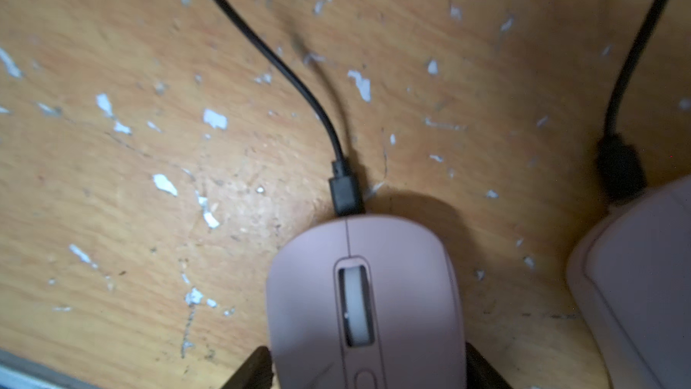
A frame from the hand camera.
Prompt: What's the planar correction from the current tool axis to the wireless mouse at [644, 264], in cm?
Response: 7 centimetres to the right, then 4 centimetres up

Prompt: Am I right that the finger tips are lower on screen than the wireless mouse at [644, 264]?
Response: yes

